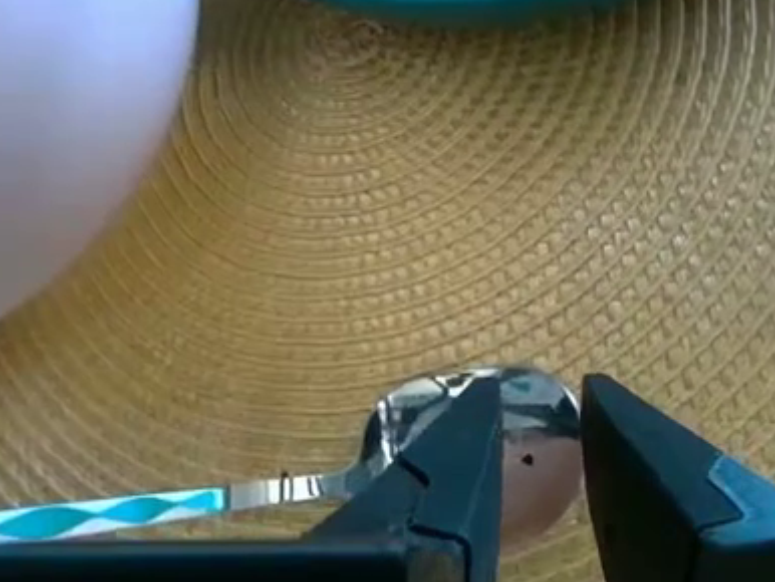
Which side of the image centre has room free of the white bowl located at x=11, y=33, right or left?
=> right
If we cropped this photo down to only its right half, would the part of the woven tan placemat located at x=737, y=191 still be in it?
=> yes
